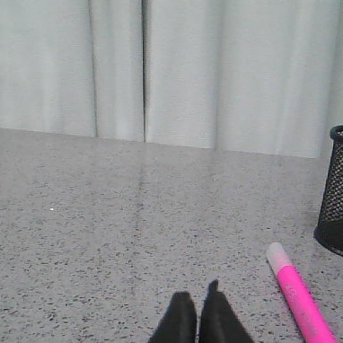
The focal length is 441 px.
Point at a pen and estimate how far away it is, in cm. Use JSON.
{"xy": [306, 311], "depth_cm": 26.8}
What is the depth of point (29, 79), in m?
0.630
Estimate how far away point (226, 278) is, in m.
0.318
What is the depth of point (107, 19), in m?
0.604
